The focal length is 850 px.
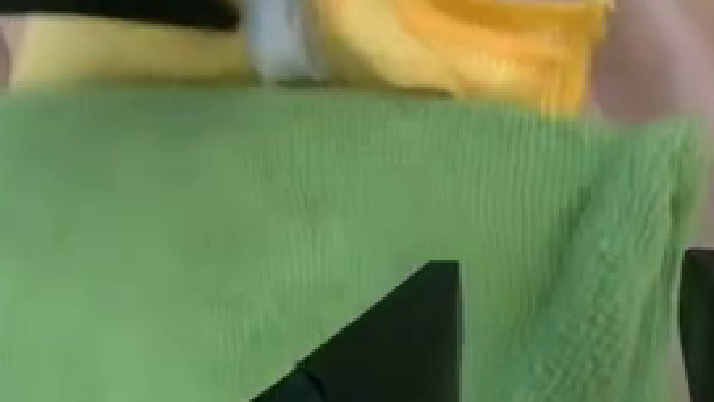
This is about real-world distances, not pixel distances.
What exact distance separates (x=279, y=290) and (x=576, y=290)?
0.061 metres

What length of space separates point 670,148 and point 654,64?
4.1cm

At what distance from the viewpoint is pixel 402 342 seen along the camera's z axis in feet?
0.260

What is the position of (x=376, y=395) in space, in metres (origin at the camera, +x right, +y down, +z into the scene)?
(0.002, 0.015, 0.070)

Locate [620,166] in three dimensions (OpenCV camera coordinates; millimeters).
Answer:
(48, -6, 150)

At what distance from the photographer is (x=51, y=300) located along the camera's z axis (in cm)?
20.1

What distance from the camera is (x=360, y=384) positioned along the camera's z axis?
0.234ft

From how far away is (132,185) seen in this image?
188mm

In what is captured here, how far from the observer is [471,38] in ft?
0.544

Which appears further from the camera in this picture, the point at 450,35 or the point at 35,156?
the point at 35,156

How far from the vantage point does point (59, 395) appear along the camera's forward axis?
0.203 meters

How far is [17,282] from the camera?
202 mm

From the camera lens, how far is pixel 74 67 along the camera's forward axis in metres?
0.192

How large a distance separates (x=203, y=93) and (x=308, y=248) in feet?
0.126

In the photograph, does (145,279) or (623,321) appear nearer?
(623,321)

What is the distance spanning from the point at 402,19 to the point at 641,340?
0.076 metres

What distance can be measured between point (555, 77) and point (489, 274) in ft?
0.137

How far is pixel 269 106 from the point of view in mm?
174

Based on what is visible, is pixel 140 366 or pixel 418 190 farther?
pixel 140 366

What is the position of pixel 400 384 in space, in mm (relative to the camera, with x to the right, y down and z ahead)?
(4, 15, 71)
